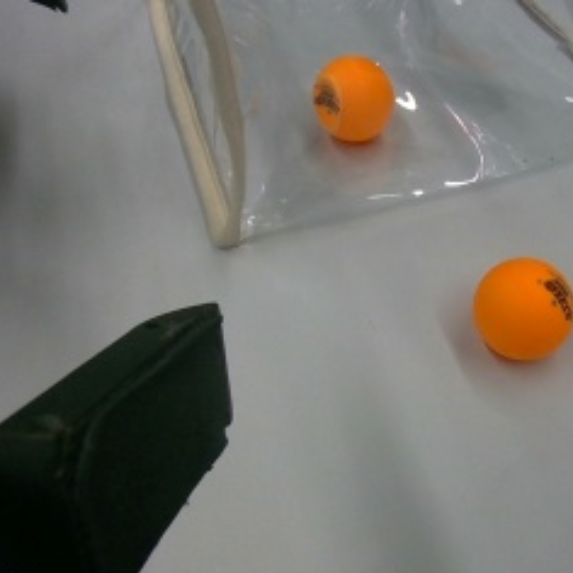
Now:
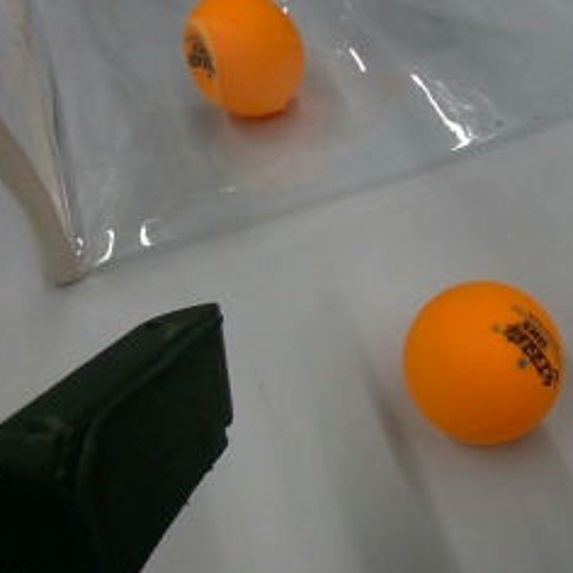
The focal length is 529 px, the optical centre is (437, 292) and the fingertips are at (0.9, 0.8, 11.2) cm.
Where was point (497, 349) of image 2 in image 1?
[538, 293]
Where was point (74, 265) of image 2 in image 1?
[238, 235]
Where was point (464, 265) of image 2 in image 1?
[503, 253]
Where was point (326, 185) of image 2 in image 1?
[405, 194]
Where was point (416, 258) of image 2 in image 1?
[469, 247]
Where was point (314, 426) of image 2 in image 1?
[407, 347]
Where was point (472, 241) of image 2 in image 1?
[507, 239]
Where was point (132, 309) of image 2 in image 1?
[276, 268]
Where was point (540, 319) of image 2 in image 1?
[563, 280]
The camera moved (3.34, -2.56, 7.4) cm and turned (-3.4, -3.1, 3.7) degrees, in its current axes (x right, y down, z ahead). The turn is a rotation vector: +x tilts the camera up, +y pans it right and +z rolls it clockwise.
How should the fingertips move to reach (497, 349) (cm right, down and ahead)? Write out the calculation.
Same point in image 1: (538, 293)
Lens distortion: small
With the camera's turn undone = (538, 293) rotated by (3.4, 3.1, -3.7) degrees = (567, 254)
Disparity in y = 254 - 349 = -95 px
Pixels from centre = 254 - 292 = -38 px
Depth = (focal length · move down - pixels from centre · move ahead) / disparity = (529 · (-2.56) - (-38) · 7.4) / (-95) = (-1354.24 - (-281.2)) / (-95) = -1073.04 / (-95) = 11.3 cm
Right of the camera = (x - centre x) · depth / focal length = (497 - 437) · 11.3 / 529 = 1.3 cm
Down from the camera = (y - centre y) · depth / focal length = (349 - 292) · 11.3 / 529 = 1.2 cm
Offset = (right, down, depth) - fingertips = (1.3, 1.2, 11.3) - (0.9, 0.8, 11.2) = (0.4, 0.4, 0.1) cm
Would closing now pinch that exact spot? yes
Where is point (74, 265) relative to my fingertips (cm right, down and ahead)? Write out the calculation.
Same point in image 1: (238, 235)
Lens distortion: small
With the camera's turn undone = (238, 235) rotated by (3.4, 3.1, -3.7) degrees = (265, 216)
Disparity in x = 265 - 74 = 191 px
Pixels from centre = 265 - 437 = -172 px
Depth = (focal length · move right - pixels from centre · move ahead) / disparity = (529 · 3.34 - (-172) · 7.4) / 191 = (1766.86 - (-1272.8)) / 191 = 3039.66 / 191 = 15.9 cm
Right of the camera = (x - centre x) · depth / focal length = (74 - 437) · 15.9 / 529 = -10.9 cm
Down from the camera = (y - centre y) · depth / focal length = (265 - 292) · 15.9 / 529 = -0.8 cm
Offset = (right, down, depth) - fingertips = (-10.9, -0.8, 15.9) - (0.9, 0.8, 11.2) = (-11.8, -1.6, 4.7) cm
Would closing now pinch that exact spot? no
